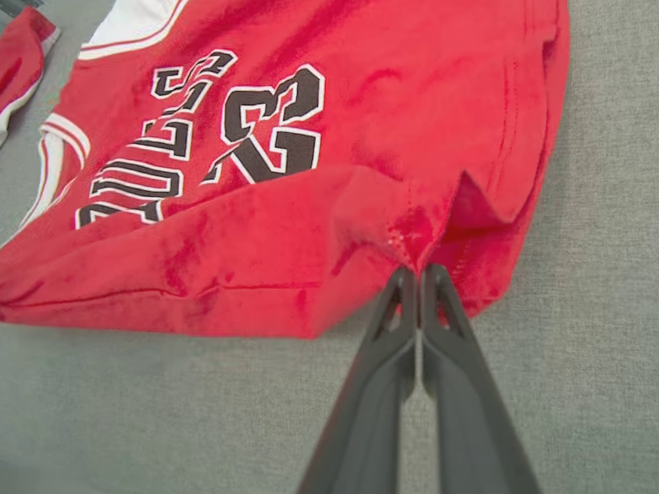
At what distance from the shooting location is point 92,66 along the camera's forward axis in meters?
0.390

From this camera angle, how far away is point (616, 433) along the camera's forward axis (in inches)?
6.42

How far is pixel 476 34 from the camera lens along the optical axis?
0.215 meters

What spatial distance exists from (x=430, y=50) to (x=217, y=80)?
15.7cm

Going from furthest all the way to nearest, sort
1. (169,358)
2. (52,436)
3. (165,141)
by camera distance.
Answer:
1. (52,436)
2. (165,141)
3. (169,358)

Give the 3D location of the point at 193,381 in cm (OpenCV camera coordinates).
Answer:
(-8.3, 8.4, 27.6)

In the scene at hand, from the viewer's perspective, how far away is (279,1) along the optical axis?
29.5 cm

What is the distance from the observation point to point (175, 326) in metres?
0.261

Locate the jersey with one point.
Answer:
(337, 118)

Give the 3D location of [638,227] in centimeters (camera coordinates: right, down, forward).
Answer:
(14.3, -0.9, 17.1)

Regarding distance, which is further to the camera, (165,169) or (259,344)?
(165,169)

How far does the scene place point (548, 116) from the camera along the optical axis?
183 mm

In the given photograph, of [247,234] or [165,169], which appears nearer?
[247,234]

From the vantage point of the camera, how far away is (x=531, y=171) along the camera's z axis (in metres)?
0.172

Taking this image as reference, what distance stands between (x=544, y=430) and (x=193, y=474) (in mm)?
215

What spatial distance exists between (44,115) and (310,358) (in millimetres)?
375

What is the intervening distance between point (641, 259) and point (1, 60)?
2.072 ft

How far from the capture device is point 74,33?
1.533ft
